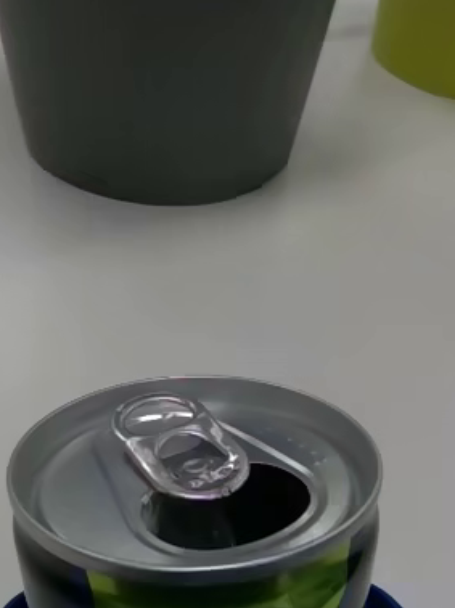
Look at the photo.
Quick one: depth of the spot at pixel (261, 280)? 29.6 cm
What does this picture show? An opened drink can in the foreground on a pale surface, with a dark gray container and part of a yellow-green object behind it.
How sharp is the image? Slightly soft and grainy
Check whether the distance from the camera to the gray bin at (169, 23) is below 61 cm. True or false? true
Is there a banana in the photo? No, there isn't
